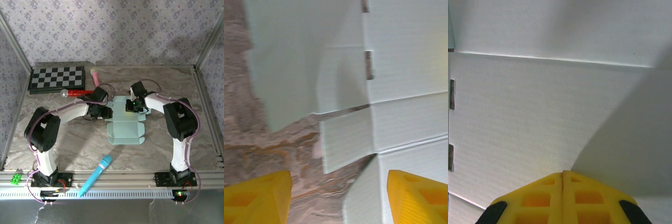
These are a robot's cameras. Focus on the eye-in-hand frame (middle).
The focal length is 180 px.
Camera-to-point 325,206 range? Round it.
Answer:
I'd say 14 cm.
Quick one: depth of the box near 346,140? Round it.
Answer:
About 14 cm.
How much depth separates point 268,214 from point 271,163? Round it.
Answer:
Around 6 cm deeper.
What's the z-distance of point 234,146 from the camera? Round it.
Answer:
Depth: 11 cm.
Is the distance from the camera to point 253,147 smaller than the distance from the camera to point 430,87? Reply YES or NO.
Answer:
YES
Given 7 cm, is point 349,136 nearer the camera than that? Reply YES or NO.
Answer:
NO
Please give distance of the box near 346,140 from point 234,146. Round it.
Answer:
It comes to 7 cm.
